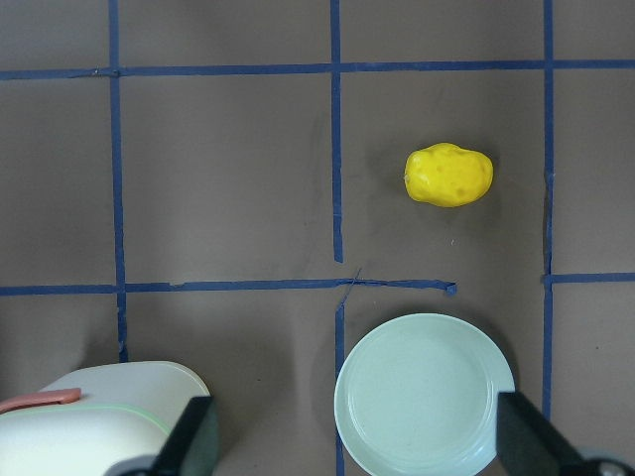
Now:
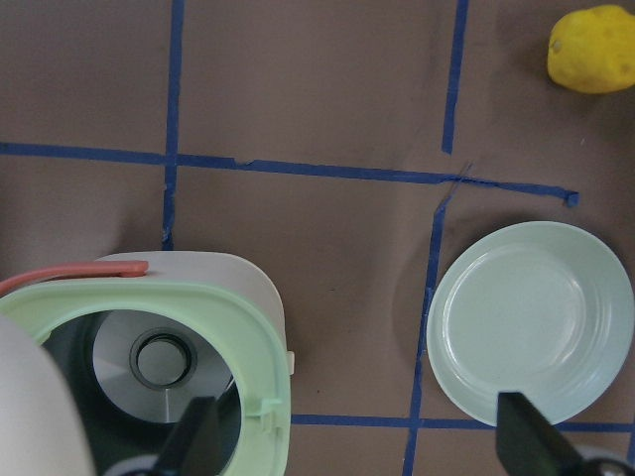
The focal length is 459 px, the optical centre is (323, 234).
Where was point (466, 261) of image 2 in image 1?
[363, 350]
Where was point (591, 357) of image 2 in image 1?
[484, 422]
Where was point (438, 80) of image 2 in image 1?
[324, 207]
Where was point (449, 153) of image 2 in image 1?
[341, 262]
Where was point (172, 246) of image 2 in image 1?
[127, 355]
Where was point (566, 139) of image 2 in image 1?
[437, 241]
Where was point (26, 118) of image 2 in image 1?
[11, 267]
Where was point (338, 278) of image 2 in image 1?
[262, 370]
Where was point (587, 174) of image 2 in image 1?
[460, 267]
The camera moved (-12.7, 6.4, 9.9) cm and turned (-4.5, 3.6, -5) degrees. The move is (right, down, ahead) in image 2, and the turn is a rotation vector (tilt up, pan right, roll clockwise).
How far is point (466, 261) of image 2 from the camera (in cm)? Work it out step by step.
Match in image 1: (363, 350)
Lens distortion: small
Without the rotation = (363, 350) rotated by (4.5, -3.6, 5) degrees = (325, 314)
Parallax in x = 325 - 466 = -141 px
Pixels from centre = 325 - 323 = 2 px
Depth = (focal length * move right - pixels from centre * move ahead) / parallax = (459 * (-12.7) - 2 * 9.9) / (-141) = (-5829.3 - 19.8) / (-141) = -5849.1 / (-141) = 41.5 cm
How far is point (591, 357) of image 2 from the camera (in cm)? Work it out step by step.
Match in image 1: (484, 422)
Lens distortion: small
Without the rotation = (484, 422) rotated by (4.5, -3.6, 5) degrees = (434, 389)
Parallax in x = 434 - 591 = -157 px
Pixels from centre = 434 - 323 = 111 px
Depth = (focal length * move right - pixels from centre * move ahead) / parallax = (459 * (-12.7) - 111 * 9.9) / (-157) = (-5829.3 - 1098.9) / (-157) = -6928.2 / (-157) = 44.1 cm
